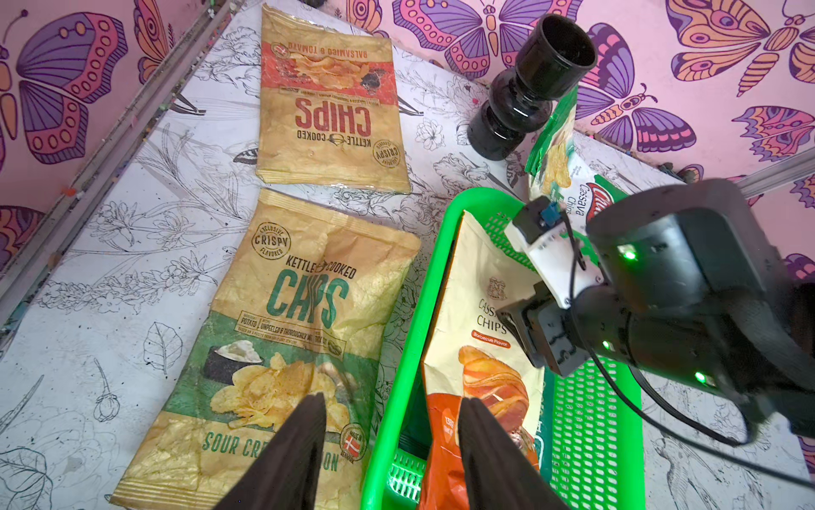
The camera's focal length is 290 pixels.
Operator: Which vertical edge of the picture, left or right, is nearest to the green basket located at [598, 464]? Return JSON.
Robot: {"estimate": "right"}
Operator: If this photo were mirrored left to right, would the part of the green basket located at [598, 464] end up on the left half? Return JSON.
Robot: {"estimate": "yes"}
